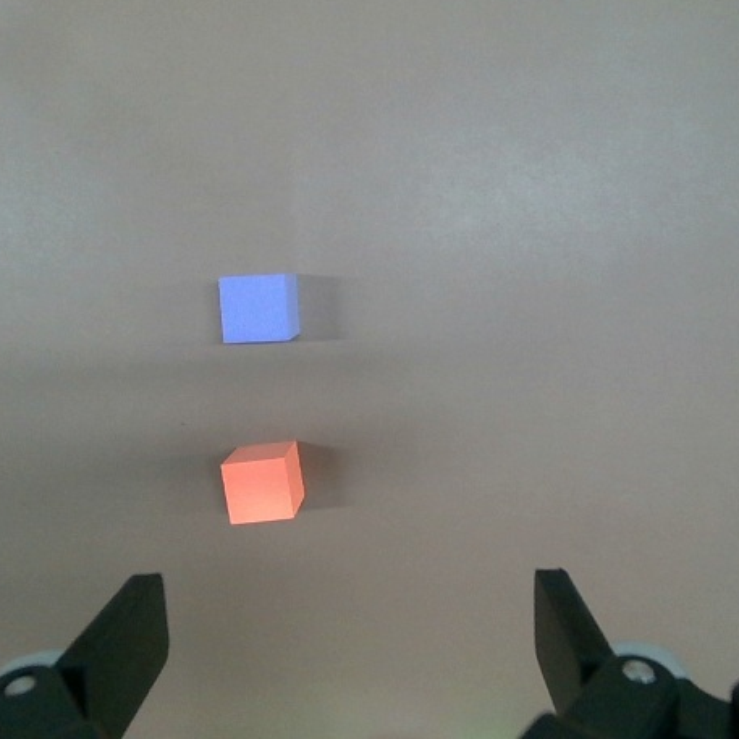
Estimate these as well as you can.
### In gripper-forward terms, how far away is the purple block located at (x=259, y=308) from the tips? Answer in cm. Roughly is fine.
40 centimetres

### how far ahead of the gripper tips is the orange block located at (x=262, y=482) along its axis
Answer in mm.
413 millimetres

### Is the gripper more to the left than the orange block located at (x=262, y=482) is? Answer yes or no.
No

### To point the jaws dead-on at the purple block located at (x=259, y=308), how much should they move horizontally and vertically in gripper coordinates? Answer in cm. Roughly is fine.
10 centimetres left / 5 centimetres up

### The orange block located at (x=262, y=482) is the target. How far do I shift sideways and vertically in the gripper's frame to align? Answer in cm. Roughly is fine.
11 centimetres left / 11 centimetres down

